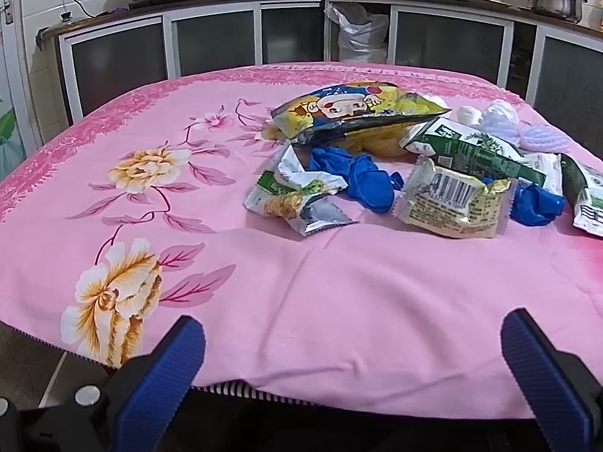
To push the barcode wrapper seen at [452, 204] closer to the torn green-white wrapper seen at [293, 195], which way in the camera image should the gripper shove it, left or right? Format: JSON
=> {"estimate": "left"}
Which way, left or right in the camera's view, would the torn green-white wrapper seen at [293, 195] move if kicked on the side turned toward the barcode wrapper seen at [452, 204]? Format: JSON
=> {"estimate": "left"}
